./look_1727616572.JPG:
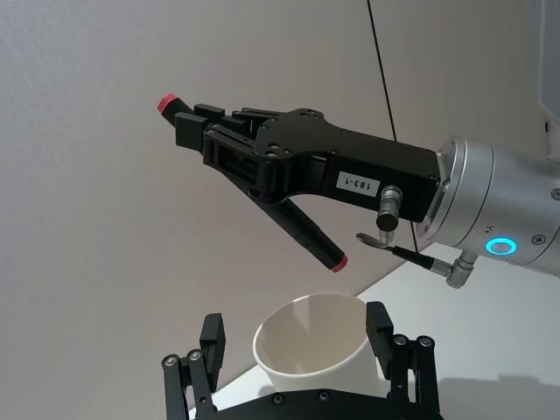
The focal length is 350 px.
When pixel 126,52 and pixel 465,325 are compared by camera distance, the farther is pixel 465,325.
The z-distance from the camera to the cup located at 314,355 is 11.1 inches.
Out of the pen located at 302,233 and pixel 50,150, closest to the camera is the pen located at 302,233.
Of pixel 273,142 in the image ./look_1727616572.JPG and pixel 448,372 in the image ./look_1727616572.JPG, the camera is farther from pixel 448,372 in the image ./look_1727616572.JPG.
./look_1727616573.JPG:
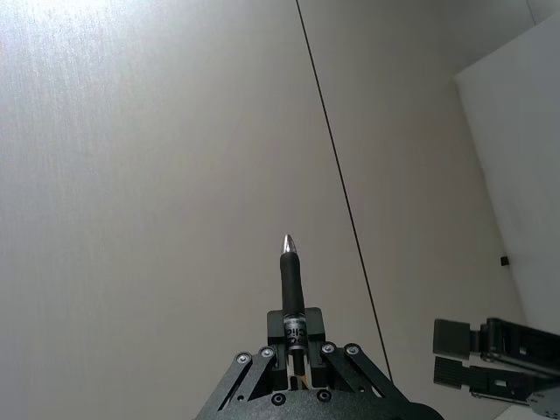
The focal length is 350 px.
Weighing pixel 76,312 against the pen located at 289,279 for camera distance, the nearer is the pen located at 289,279.
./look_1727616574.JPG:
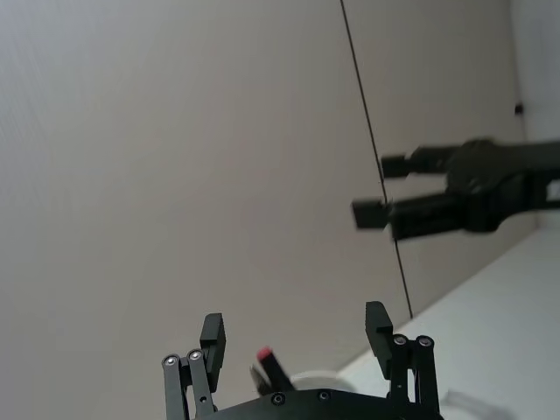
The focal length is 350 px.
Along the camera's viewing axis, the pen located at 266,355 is 11.0 inches out.
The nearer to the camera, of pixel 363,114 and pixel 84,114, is pixel 84,114.
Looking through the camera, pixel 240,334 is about 15.3 inches away.
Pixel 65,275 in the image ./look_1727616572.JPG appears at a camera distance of 11.4 inches.
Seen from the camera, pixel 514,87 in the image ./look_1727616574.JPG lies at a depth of 26.0 inches.
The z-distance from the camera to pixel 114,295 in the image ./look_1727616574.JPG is 12.7 inches.
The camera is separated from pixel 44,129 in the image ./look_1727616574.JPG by 11.5 inches.
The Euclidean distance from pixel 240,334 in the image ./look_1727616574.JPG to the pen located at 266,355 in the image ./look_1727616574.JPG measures 4.6 inches.
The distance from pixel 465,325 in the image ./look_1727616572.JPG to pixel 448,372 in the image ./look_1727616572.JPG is 2.7 inches.
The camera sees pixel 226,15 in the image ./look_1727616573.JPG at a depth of 20.0 inches.
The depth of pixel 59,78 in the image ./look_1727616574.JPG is 11.7 inches.
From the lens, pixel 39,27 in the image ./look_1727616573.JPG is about 15.1 inches away.
